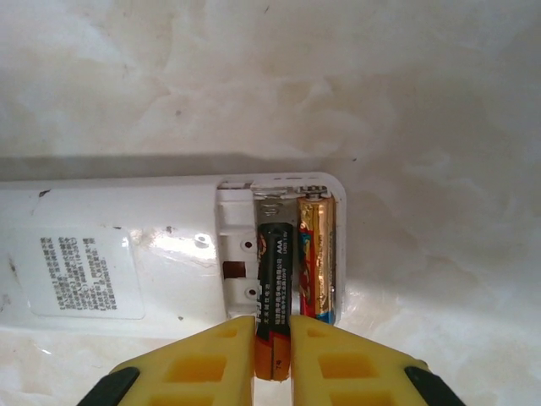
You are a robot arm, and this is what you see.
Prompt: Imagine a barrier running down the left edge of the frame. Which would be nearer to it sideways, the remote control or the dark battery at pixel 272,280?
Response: the remote control

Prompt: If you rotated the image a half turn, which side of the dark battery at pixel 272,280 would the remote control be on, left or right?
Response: right

